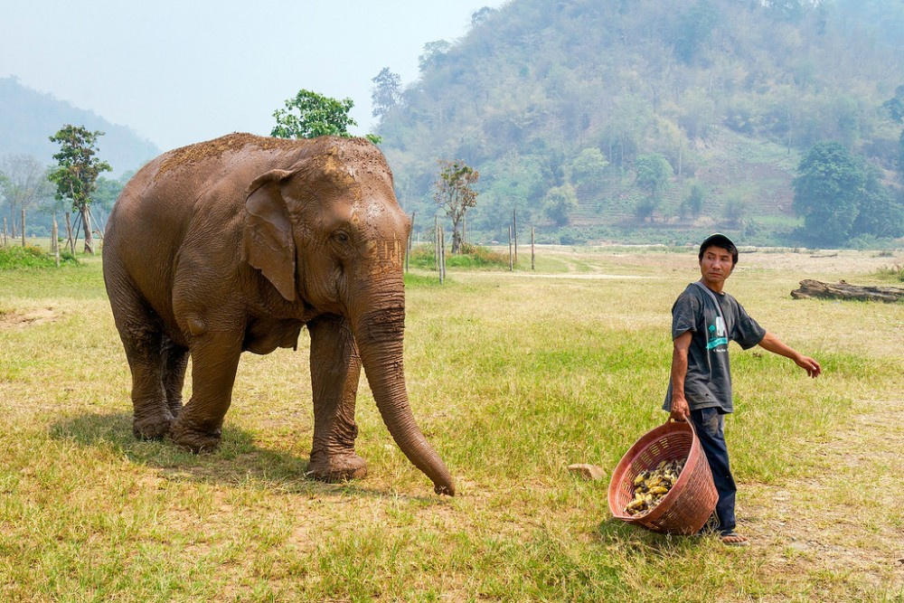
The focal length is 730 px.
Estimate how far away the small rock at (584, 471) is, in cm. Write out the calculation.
Edge pixels: (566, 467), (606, 474)
True size ~ 33.8 cm
Size in pixels = sqrt((606 - 566)**2 + (474 - 467)**2) = 41 px
Distance from the camera = focal length * true size / size in pixels = 730 * 33.8 / 41 = 601.8 cm
